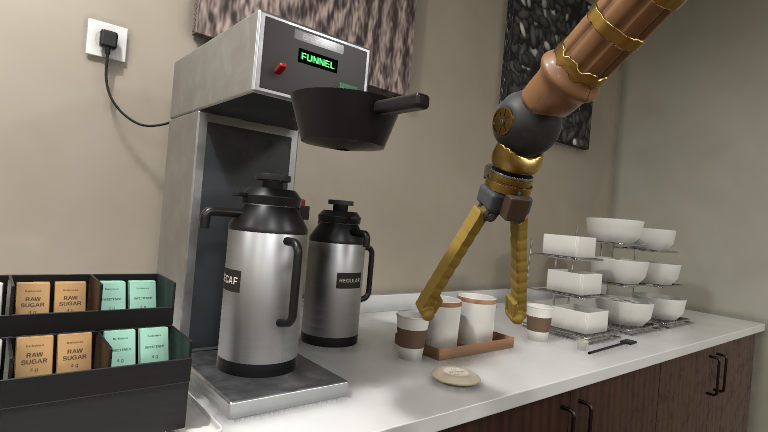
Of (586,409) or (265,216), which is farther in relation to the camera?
(586,409)

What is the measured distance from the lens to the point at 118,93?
1.184m

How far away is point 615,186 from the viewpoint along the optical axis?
110.41 inches

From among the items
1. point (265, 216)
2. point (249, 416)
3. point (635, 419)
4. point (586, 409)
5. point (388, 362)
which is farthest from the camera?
point (635, 419)

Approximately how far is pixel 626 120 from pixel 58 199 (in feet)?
9.048

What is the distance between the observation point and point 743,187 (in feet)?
7.648

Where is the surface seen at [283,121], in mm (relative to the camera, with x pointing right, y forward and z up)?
(-210, 1015, 198)

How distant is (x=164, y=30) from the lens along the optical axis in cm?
124.2

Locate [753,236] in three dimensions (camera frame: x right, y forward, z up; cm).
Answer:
(174.2, 228.8, -9.7)

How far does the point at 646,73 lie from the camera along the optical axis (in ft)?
8.903

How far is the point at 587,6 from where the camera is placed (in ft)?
8.091

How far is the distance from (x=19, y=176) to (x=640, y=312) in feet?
6.241

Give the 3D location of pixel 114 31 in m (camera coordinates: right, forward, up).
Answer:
(-0.646, 1.164, 0.442)

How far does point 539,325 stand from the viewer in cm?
147.4

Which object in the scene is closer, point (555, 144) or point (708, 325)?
point (708, 325)

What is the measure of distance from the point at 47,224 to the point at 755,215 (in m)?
2.782

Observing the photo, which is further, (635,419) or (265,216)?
(635,419)

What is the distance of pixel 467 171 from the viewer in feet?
6.592

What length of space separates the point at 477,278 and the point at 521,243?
1.362 m

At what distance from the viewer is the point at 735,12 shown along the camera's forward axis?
240.5 centimetres

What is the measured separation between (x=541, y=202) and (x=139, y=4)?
1.856m

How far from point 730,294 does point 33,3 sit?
2.884 meters

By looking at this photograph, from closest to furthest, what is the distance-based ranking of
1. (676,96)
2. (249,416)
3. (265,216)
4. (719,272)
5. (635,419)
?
1. (249,416)
2. (265,216)
3. (635,419)
4. (719,272)
5. (676,96)
